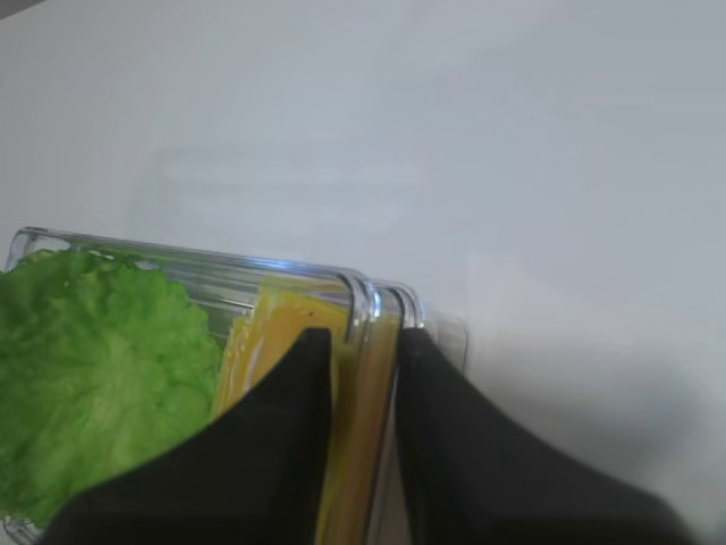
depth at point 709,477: 146 mm.
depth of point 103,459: 237 mm.
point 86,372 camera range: 249 mm.
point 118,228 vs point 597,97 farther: Point 118,228.
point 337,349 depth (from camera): 135 mm.
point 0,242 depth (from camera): 429 mm.
